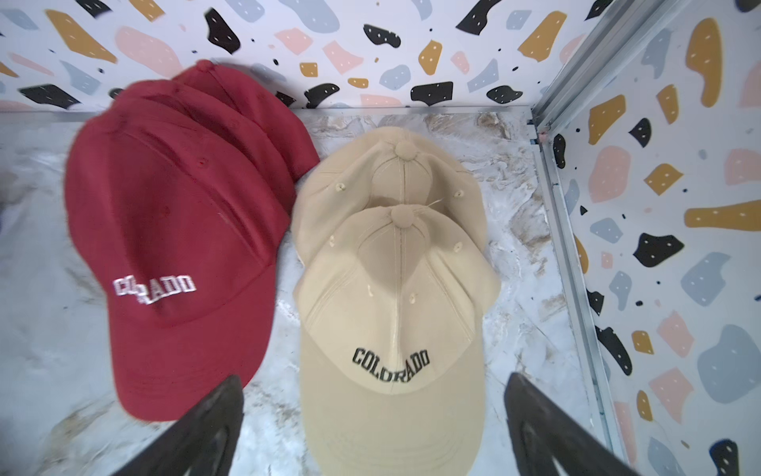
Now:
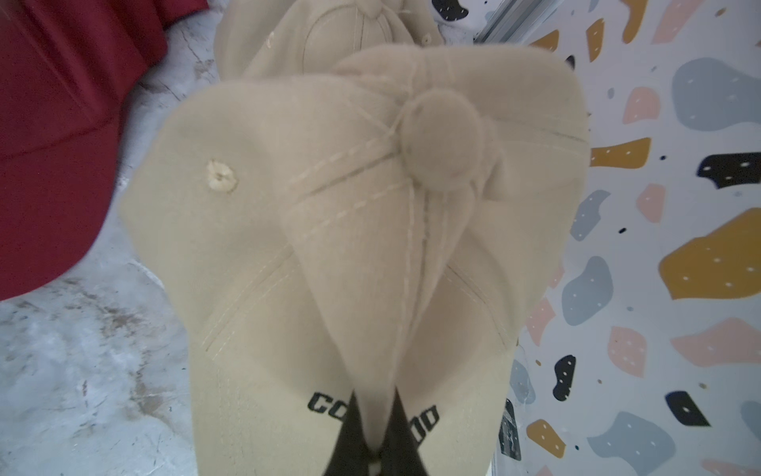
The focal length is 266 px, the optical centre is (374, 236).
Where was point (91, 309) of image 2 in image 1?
[268, 405]
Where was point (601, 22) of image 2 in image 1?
[671, 87]
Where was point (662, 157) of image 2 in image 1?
out of view
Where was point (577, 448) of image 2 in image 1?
out of view
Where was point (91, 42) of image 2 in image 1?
[263, 218]
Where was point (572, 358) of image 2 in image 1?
[730, 442]
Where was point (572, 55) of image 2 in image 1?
[645, 118]
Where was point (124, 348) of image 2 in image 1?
[291, 437]
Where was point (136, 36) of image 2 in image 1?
[283, 200]
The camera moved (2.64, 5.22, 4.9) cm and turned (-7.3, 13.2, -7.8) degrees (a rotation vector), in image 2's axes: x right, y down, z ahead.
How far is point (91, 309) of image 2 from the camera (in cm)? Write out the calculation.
Match in image 1: (268, 405)
Lens distortion: small, but non-square pixels can throw off triangulation
Depth by eye ≈ 19.1 cm
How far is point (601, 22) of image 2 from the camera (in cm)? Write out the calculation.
Match in image 1: (671, 87)
Lens distortion: small, but non-square pixels can throw off triangulation
Depth by eye ≈ 24.0 cm
